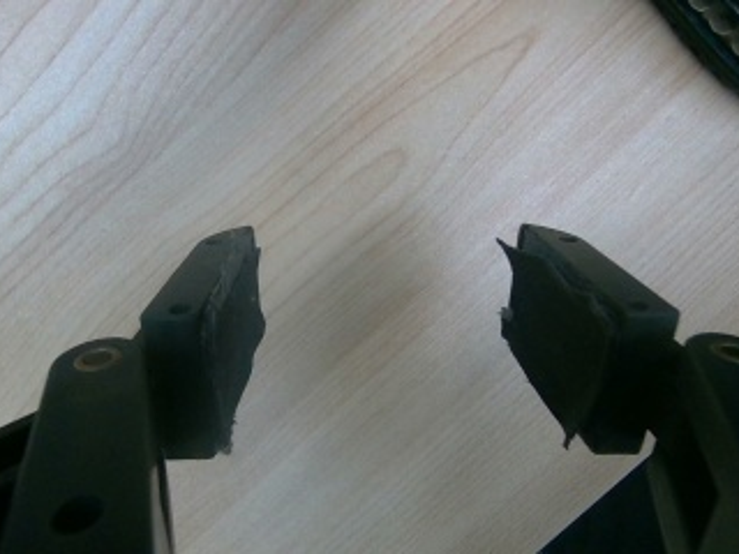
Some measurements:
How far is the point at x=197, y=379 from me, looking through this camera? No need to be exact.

8 centimeters

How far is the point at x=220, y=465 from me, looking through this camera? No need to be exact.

16 centimeters

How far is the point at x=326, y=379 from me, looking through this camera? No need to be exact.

16 centimeters

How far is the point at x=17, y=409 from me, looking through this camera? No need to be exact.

15 centimeters

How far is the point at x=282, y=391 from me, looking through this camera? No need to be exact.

15 centimeters

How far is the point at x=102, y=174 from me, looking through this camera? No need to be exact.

14 centimeters

